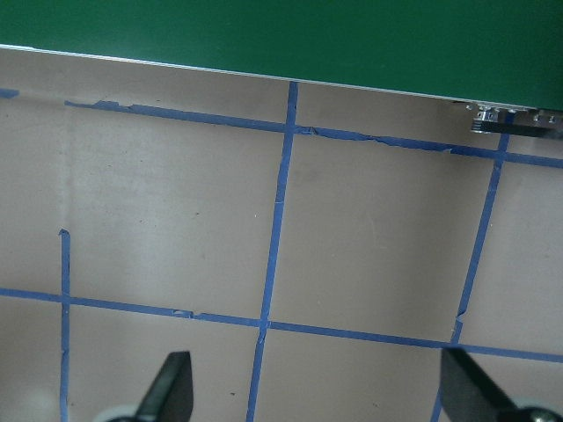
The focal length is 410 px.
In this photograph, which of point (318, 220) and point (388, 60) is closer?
point (388, 60)

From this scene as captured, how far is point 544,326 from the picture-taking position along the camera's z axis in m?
0.494

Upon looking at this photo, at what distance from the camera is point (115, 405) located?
528mm

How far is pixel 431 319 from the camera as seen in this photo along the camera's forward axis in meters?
0.494

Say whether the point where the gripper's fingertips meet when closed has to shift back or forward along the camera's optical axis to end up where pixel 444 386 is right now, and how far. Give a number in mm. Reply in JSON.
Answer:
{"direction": "back", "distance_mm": 18}

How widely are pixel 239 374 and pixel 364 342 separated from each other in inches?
6.39

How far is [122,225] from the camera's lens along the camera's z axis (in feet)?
1.556

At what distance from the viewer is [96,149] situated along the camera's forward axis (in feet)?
1.494

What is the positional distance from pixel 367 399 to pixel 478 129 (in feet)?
1.163

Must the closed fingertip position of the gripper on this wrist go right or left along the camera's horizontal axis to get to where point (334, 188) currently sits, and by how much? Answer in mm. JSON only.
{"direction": "right", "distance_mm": 44}

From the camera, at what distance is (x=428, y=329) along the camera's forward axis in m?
0.497

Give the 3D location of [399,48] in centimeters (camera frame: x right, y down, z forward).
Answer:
(10.1, -14.2, 36.0)

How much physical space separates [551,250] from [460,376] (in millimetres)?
428

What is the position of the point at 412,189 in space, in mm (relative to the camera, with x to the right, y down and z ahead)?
(142, -22, 460)

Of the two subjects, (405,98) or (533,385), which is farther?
(533,385)

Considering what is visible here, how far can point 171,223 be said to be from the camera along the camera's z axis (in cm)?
47.3

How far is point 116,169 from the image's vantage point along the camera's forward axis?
0.460 m

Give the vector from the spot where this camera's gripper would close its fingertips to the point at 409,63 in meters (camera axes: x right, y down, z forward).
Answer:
(0.099, -0.189, 0.202)

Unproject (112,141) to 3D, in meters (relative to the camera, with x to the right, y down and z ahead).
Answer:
(-0.195, -0.074, 0.453)

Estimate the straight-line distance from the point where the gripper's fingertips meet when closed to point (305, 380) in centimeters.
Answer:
38.9

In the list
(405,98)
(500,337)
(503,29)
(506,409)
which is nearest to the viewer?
(506,409)

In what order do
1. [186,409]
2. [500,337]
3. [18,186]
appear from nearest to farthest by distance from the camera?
[186,409], [18,186], [500,337]

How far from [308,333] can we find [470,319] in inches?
7.77

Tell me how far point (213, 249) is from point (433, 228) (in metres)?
0.257

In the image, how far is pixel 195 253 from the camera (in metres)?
0.480

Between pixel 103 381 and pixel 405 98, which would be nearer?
pixel 405 98

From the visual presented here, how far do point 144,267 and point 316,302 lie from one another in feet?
0.689
